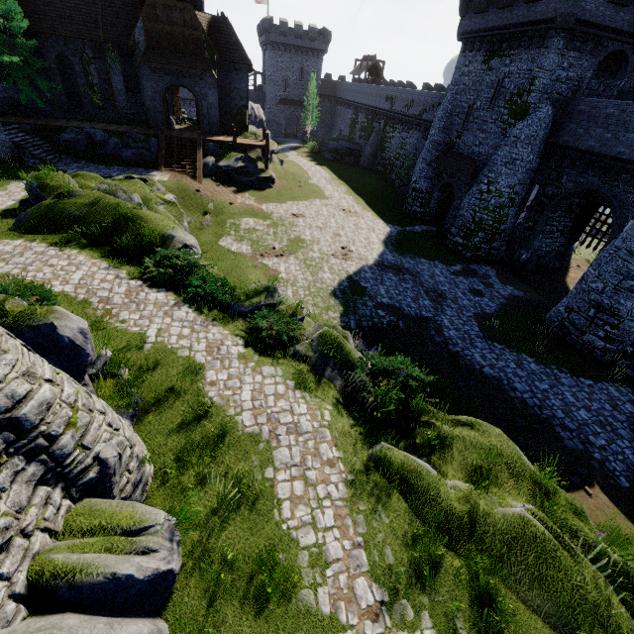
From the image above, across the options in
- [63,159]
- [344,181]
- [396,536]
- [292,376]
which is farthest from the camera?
[344,181]

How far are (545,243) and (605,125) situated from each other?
8.21 metres

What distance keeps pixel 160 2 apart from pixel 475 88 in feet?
83.0

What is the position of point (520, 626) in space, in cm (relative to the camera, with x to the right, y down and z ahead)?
(351, 534, 547)

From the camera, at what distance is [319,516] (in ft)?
22.1

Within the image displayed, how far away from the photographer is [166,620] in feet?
16.7

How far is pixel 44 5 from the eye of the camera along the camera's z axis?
25.7 m

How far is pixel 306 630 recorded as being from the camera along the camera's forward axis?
17.4ft

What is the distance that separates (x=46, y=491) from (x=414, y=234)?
28.5m

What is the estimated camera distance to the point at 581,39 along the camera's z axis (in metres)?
18.8

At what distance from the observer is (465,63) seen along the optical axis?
25562 millimetres

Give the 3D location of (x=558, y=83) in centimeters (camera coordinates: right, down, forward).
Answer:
(1523, -1473, 2002)

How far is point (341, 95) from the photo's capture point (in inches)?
2350

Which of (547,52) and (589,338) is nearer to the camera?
(589,338)

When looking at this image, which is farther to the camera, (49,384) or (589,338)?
(589,338)

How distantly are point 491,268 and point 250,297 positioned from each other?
66.1 ft

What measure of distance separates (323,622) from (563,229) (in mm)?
29153

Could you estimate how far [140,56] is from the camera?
84.8 feet

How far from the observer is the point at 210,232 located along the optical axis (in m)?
22.4

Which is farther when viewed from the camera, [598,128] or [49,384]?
[598,128]

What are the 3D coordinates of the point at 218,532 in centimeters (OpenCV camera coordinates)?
(-193, 422, 621)

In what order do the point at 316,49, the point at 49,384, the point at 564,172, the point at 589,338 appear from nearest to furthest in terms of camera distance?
the point at 49,384
the point at 589,338
the point at 564,172
the point at 316,49

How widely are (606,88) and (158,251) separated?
3055cm
